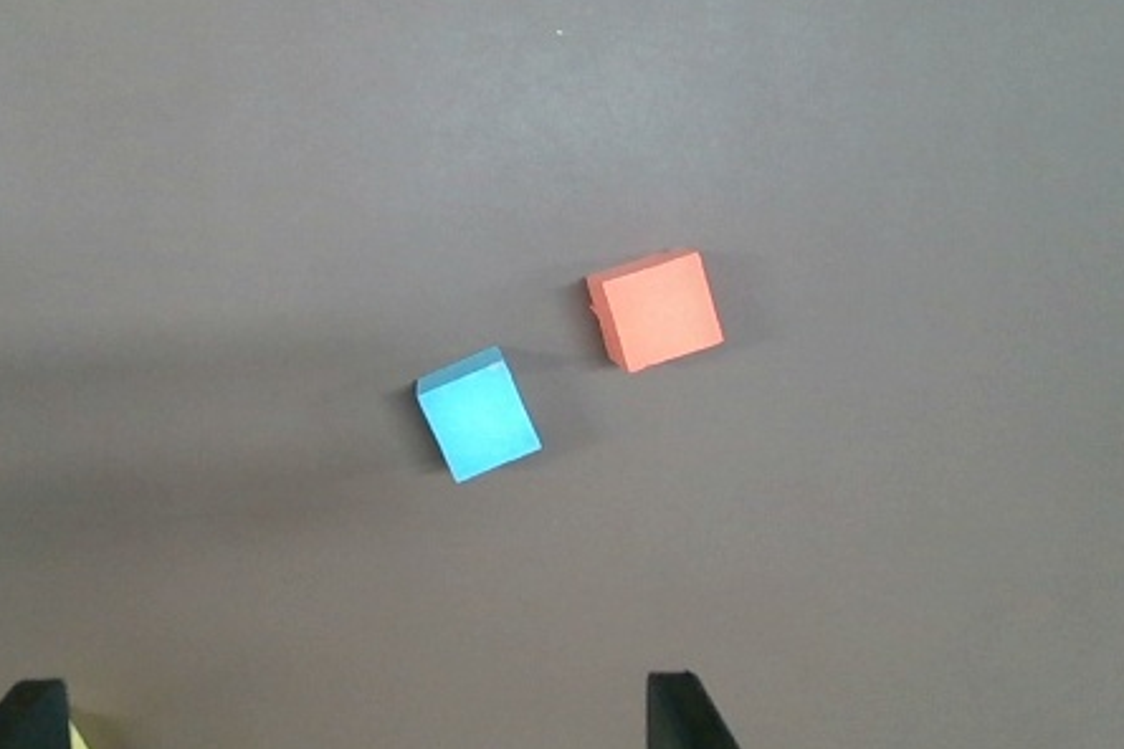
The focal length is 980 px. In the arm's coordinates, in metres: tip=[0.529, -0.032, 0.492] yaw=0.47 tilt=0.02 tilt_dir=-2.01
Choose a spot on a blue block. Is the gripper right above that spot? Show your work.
Blue block: at (474, 406)
Going straight down, the gripper lands at: (415, 325)
Offset right in the picture ≈ 0.036 m
Offset up in the picture ≈ -0.043 m
Picture right, in the arm's axes = (cos(yaw), sin(yaw)) = (cos(0.47), sin(0.47)) = (0.892, 0.453)
Picture up, in the arm's axes = (-sin(yaw), cos(yaw)) = (-0.453, 0.892)
Move = offset right * picture right + offset up * picture up = 0.036 * (0.892, 0.453) + (-0.043) * (-0.453, 0.892) = (0.052, -0.022) m
Target = tip + move = (0.529, -0.032) + (0.052, -0.022) = (0.581, -0.054) m
Length of the move = sqrt(0.052^2 + (-0.022)^2) = 0.056 m
Lined up (within 0.02 m)? 0.056 >= 0.02, so no
